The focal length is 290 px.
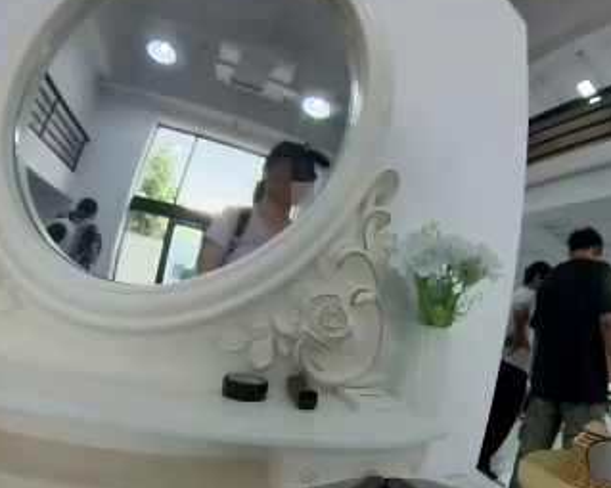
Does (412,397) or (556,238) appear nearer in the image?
(412,397)

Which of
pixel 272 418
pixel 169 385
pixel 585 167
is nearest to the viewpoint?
pixel 272 418

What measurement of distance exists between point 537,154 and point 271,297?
152.80 inches

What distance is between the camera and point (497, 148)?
0.576 m

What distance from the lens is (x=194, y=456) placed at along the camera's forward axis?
10.79 inches

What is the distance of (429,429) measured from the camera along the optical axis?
24.7 cm

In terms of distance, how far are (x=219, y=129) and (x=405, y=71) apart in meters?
0.354

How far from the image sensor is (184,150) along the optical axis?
0.376 m

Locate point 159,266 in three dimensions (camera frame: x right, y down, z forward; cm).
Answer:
(-16.6, 2.0, 33.2)

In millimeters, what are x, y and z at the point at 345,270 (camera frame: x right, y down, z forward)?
(51, 34, 375)

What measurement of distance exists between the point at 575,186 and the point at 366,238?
3.173 metres

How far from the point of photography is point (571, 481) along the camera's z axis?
0.871 feet

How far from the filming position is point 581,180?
2147 mm

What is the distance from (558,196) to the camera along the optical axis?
2355 millimetres

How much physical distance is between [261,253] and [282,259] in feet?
0.080

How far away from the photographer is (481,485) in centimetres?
23.7

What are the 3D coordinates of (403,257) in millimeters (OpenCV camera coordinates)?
(126, 14, 368)

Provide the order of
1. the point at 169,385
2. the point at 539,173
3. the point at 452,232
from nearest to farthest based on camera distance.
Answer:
the point at 169,385 → the point at 452,232 → the point at 539,173

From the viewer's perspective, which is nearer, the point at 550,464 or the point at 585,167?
the point at 550,464

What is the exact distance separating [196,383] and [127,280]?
13.8 cm

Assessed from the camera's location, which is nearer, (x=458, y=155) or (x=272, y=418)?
(x=272, y=418)

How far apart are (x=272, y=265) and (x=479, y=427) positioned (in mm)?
528

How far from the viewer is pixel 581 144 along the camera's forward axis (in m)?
2.310
